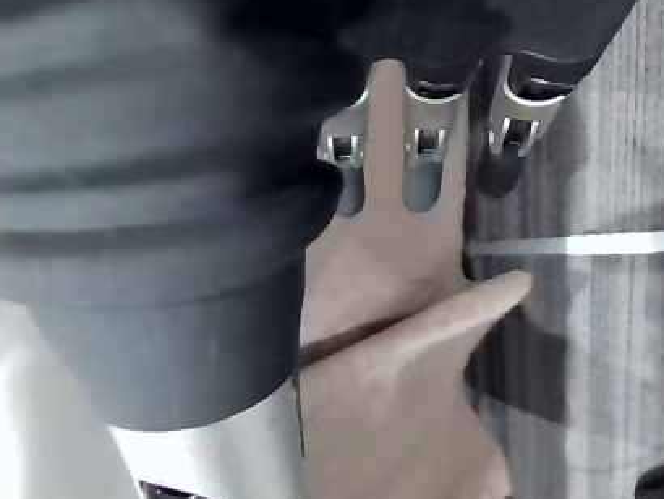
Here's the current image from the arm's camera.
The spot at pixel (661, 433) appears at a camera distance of 23 inches.
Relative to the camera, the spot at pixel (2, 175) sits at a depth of 2 inches.
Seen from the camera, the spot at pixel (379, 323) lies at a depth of 15 inches.
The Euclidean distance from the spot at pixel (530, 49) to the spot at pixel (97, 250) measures 2 inches.
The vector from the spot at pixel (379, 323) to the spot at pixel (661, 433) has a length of 18 inches.
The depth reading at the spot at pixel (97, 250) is 2 inches.
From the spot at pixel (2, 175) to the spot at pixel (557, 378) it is 28 inches.
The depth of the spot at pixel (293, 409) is 3 inches.
